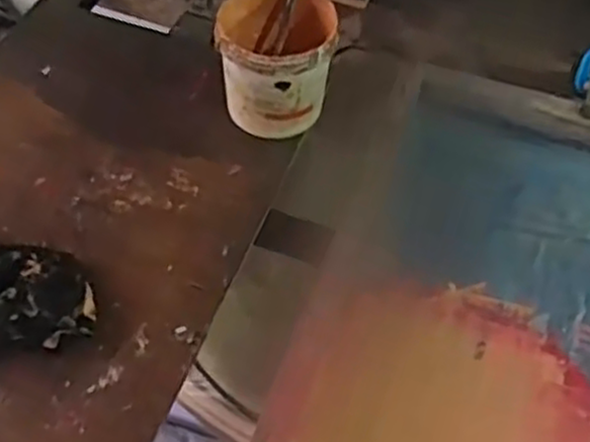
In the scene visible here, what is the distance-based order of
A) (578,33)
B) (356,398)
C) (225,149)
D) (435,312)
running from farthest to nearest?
(578,33), (225,149), (435,312), (356,398)

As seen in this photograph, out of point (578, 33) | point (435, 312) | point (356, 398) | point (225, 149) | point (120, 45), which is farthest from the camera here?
point (578, 33)

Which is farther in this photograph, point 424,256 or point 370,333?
point 424,256

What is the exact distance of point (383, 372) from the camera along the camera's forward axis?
675 mm

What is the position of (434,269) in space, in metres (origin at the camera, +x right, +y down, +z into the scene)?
(0.140, 0.049, 0.761)

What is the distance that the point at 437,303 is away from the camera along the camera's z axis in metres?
0.735

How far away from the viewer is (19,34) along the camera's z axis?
0.964 m

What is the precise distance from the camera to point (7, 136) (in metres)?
0.826

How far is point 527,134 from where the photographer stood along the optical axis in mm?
877

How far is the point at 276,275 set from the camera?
141.4 cm

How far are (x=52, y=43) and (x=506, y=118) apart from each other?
1.866 feet

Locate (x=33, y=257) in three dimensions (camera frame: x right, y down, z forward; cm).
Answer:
(-25.2, 3.5, 72.3)

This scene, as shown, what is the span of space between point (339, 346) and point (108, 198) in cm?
30.2

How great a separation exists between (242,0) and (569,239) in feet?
1.438

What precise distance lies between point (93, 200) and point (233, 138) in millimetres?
173

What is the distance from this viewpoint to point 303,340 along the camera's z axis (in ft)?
2.193

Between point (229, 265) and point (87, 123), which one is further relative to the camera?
point (87, 123)

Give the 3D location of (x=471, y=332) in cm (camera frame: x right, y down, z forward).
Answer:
(16.7, 10.6, 72.0)

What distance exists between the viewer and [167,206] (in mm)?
798

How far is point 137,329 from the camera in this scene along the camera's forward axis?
0.705 m

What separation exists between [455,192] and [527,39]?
0.426 m

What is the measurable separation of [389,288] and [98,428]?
11.70 inches
